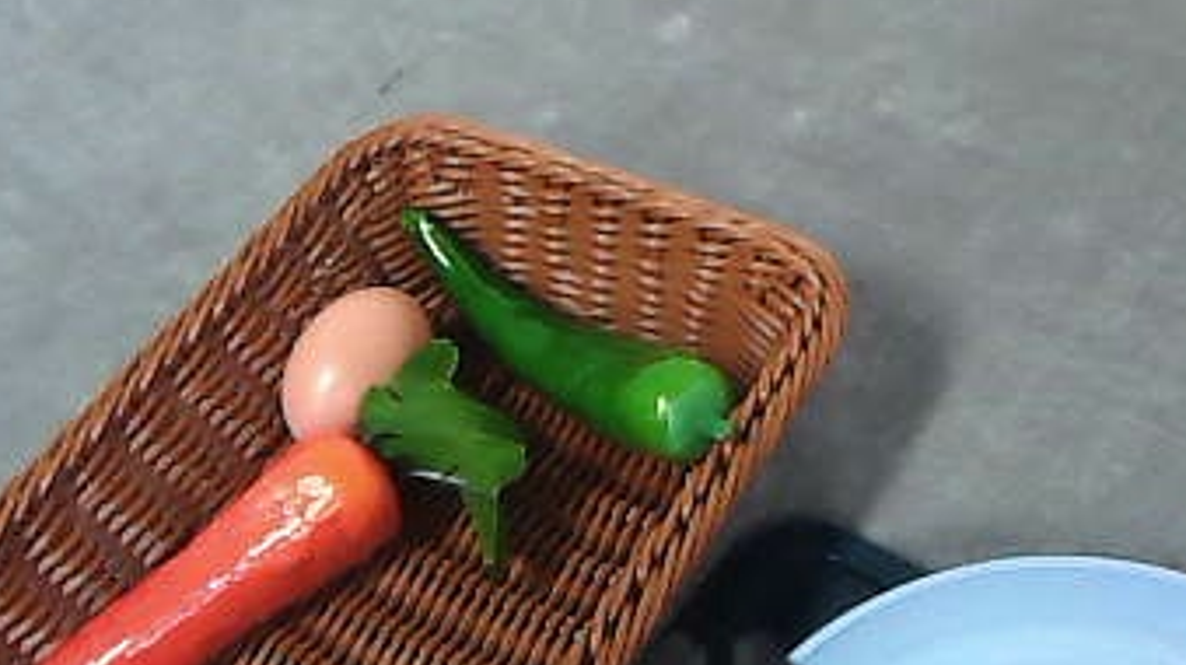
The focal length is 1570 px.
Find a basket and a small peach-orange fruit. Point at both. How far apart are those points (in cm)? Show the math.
Basket: at (617, 187), depth ~ 50.3 cm
Small peach-orange fruit: at (358, 355), depth ~ 48.4 cm
Gap across the image ~ 9.5 cm
Depth gap = 50.3 - 48.4 = 1.9 cm
Straight-line distance = sqrt(gap across the image**2 + depth gap**2) = sqrt(9.5**2 + 1.9**2) = 9.7 cm
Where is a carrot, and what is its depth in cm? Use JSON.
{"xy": [197, 596], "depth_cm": 44.8}
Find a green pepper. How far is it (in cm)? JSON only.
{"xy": [561, 355], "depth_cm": 48.3}
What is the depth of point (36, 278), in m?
0.616
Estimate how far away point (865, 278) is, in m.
0.549
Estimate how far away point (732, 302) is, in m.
0.495
